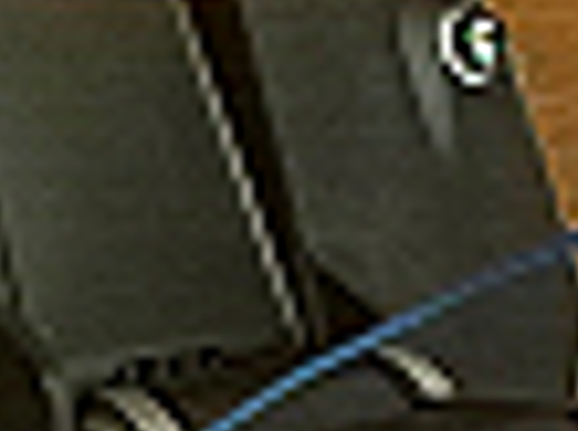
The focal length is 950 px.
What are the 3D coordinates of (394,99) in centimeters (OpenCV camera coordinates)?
(6.4, -7.5, 65.8)

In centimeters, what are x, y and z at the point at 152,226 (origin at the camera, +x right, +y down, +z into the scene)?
(-8.0, 0.6, 55.8)

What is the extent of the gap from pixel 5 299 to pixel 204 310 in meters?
0.14

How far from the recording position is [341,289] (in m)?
0.58

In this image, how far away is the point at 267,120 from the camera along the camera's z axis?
1.951ft

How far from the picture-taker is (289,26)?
0.62 m

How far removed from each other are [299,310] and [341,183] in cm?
8.4

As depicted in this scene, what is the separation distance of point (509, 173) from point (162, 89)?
0.830ft

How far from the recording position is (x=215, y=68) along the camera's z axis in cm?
62.3

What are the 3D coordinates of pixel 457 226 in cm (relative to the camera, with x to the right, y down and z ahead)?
(10.4, 0.8, 66.1)

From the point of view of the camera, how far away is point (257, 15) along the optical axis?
2.011 ft

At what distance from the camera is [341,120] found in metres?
0.62

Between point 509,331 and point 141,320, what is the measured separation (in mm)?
259

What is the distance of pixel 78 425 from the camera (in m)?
0.41

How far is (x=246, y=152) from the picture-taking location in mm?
607

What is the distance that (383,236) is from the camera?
0.62 meters
